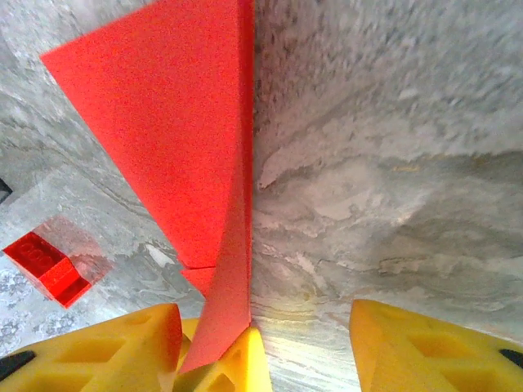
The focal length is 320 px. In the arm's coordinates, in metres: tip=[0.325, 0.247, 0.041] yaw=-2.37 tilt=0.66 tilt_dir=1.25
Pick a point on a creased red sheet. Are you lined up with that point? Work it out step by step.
Creased red sheet: at (158, 81)
Going straight down, the gripper lands at: (307, 258)
Error right in the image ~ -0.051 m
Error up in the image ~ 0.052 m
Image right, in the arm's axes = (cos(yaw), sin(yaw)) = (cos(-2.37), sin(-2.37)) = (-0.717, -0.697)
Image up, in the arm's axes = (-sin(yaw), cos(yaw)) = (0.697, -0.717)
Move = error right * image right + error up * image up = -0.051 * (-0.717, -0.697) + 0.052 * (0.697, -0.717) = (0.073, -0.002) m
Target = tip + move = (0.325, 0.247) + (0.073, -0.002) = (0.398, 0.245) m
Distance to move = sqrt(0.073**2 + (-0.002)**2) = 0.073 m
Lined up (within 0.02 m)? 0.073 >= 0.02, so no
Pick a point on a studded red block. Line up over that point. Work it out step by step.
Studded red block: at (44, 265)
Going straight down, the gripper lands at: (307, 258)
Error right in the image ~ -0.270 m
Error up in the image ~ -0.173 m
Image right, in the arm's axes = (cos(yaw), sin(yaw)) = (cos(-2.37), sin(-2.37)) = (-0.717, -0.697)
Image up, in the arm's axes = (-sin(yaw), cos(yaw)) = (0.697, -0.717)
Move = error right * image right + error up * image up = -0.270 * (-0.717, -0.697) + (-0.173) * (0.697, -0.717) = (0.073, 0.312) m
Target = tip + move = (0.325, 0.247) + (0.073, 0.312) = (0.398, 0.559) m
Distance to move = sqrt(0.073**2 + 0.312**2) = 0.320 m
Lined up already (within 0.02 m)? 0.320 >= 0.02, so no
